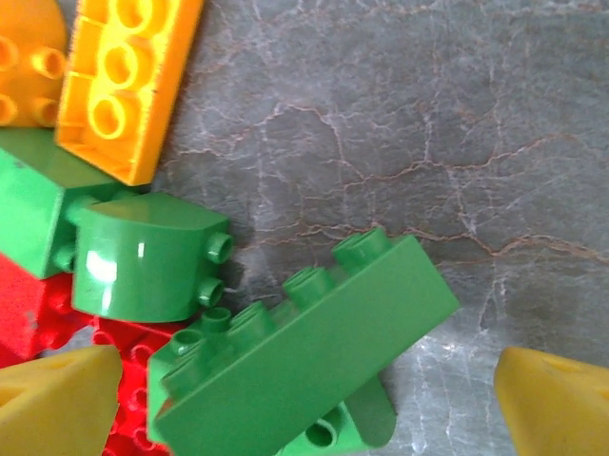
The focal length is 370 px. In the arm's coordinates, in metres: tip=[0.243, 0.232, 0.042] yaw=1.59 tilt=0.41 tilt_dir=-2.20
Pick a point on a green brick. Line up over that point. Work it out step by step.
Green brick: at (252, 385)
Where the gripper would land: (309, 364)
Gap right in the image ≈ -0.004 m
Gap up in the image ≈ 0.008 m (measured in the arm's xy plane; from this camera angle, the point appears below the landing spot)
Image right, in the arm's axes = (cos(yaw), sin(yaw)) = (cos(1.59), sin(1.59)) = (-0.019, 1.000)
Image up, in the arm's axes = (-sin(yaw), cos(yaw)) = (-1.000, -0.019)
Move = gap right · image right + gap up · image up = -0.004 · (-0.019, 1.000) + 0.008 · (-1.000, -0.019) = (-0.008, -0.004) m
Target = tip + move = (0.243, 0.232) + (-0.008, -0.004) = (0.235, 0.228) m
Length of the move = √((-0.008)² + (-0.004)²) = 0.009 m
Lined up before moving (within 0.02 m)? 0.009 < 0.02, so yes
